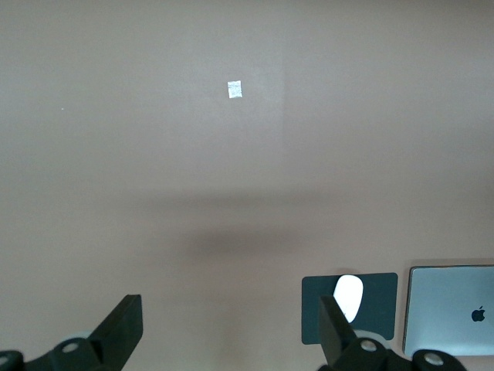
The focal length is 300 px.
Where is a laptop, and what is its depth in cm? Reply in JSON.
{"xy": [450, 305], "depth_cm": 64.4}
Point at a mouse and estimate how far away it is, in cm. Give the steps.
Position in the image: (349, 290)
Edge pixels: (334, 295), (360, 301)
Size in pixels = √((360 − 334)² + (301 − 295)²) = 27 px
Physical size ≈ 5.8 cm
Distance = focal length × physical size / size in pixels = 300 × 5.8 / 27 = 64.4 cm
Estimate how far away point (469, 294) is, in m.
0.641
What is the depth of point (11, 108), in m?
0.551
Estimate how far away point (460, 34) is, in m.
0.545
